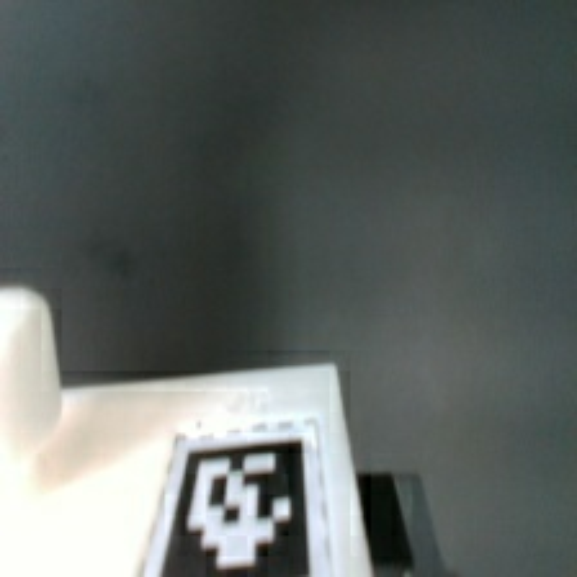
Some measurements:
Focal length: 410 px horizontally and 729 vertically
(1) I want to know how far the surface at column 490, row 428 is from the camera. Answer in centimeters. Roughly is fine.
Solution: 16 cm.
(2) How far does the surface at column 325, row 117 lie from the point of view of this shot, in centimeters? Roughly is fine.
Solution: Close to 13 cm.
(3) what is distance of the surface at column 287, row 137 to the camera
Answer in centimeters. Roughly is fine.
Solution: Estimated at 13 cm.
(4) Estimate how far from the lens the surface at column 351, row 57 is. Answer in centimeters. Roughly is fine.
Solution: Depth: 13 cm.
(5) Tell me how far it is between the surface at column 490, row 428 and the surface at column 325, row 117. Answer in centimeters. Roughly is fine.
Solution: About 9 cm apart.
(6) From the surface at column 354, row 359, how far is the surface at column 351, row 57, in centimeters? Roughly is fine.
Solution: roughly 6 cm
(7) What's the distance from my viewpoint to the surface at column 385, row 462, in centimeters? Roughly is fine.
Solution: Around 16 cm.
